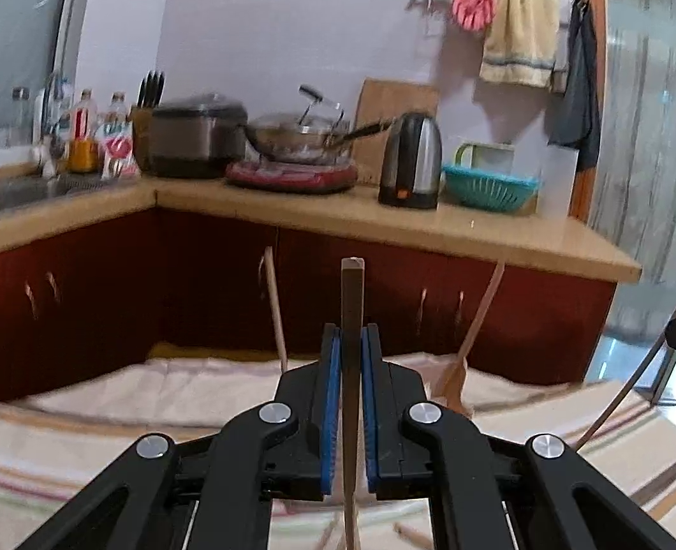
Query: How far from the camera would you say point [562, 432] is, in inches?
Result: About 18.2 in.
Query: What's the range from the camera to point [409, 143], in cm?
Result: About 83.2 cm from the camera.
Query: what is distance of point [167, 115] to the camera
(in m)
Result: 0.951 m.
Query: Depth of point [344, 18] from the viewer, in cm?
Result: I'd estimate 114.9 cm.
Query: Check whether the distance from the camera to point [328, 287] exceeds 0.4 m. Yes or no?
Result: yes
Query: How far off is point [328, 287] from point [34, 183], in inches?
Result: I get 34.9 in.
